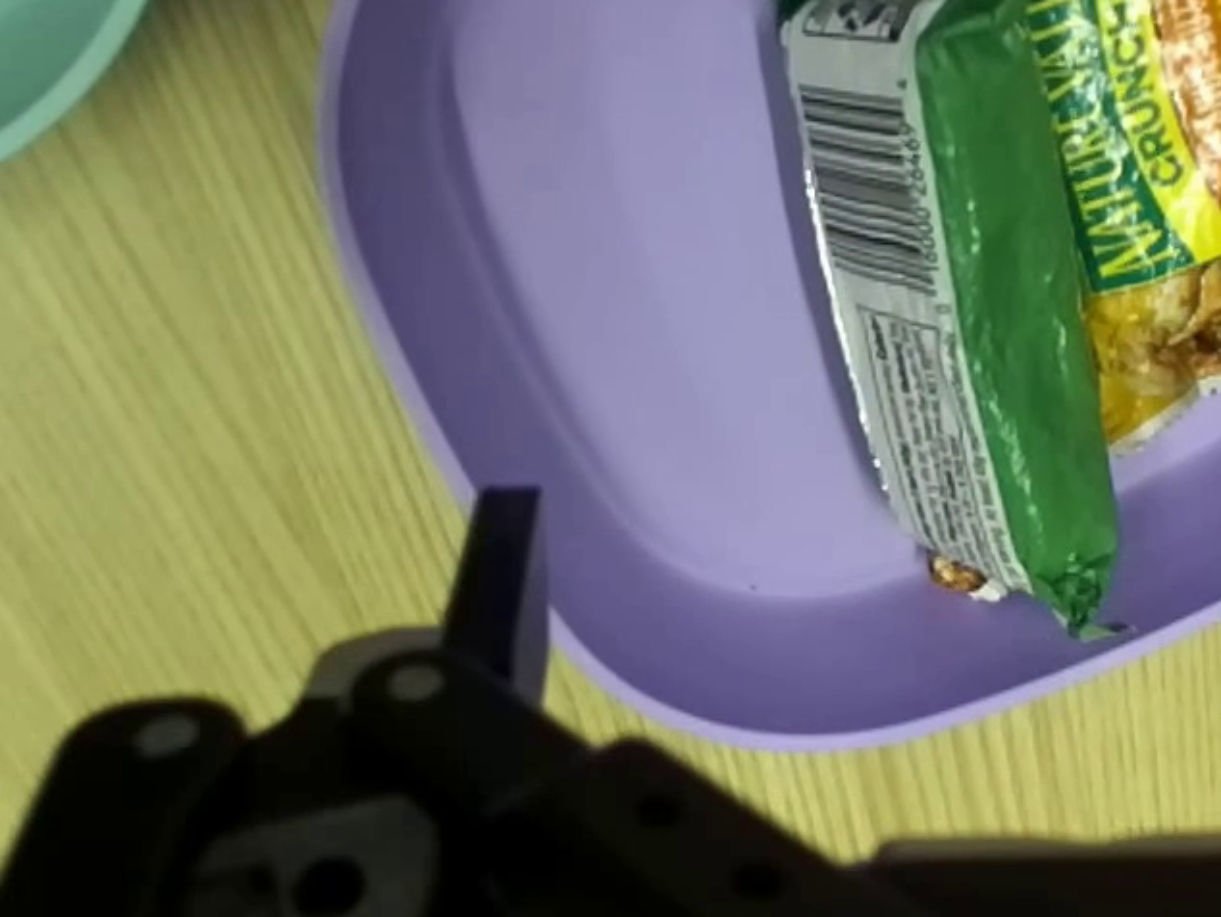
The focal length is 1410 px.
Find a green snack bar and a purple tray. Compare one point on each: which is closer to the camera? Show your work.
Green snack bar: at (933, 174), depth ≈ 21.4 cm
Purple tray: at (557, 183), depth ≈ 24.9 cm
Depths: 21.4 < 24.9
Closer to the camera: green snack bar
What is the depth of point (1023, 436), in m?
0.233
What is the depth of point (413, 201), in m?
0.237
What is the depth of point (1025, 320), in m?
0.224
